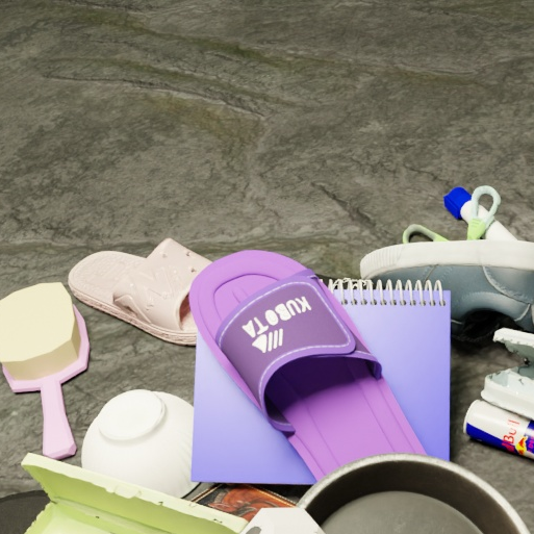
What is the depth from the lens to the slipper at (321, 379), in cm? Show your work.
Opposite edges: (224, 257), (372, 456)
True size across the view ≈ 19.1 cm
Size in pixels = √((372 - 224)² + (456 - 257)²) = 248 px
Focal length ≈ 960 px
Depth = focal length · true size / size in pixels = 960 · 19.1 / 248 = 73.9 cm
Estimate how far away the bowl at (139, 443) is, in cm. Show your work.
Opposite edges: (81, 445), (192, 445)
True size across the view ≈ 9.6 cm
Size in pixels = 192 - 81 = 111 px
Depth = focal length · true size / size in pixels = 960 · 9.6 / 111 = 83.0 cm
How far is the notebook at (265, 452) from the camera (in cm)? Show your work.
Opposite edges: (193, 381), (450, 381)
True size across the view ≈ 21.3 cm
Size in pixels = 450 - 193 = 257 px
Depth = focal length · true size / size in pixels = 960 · 21.3 / 257 = 79.6 cm
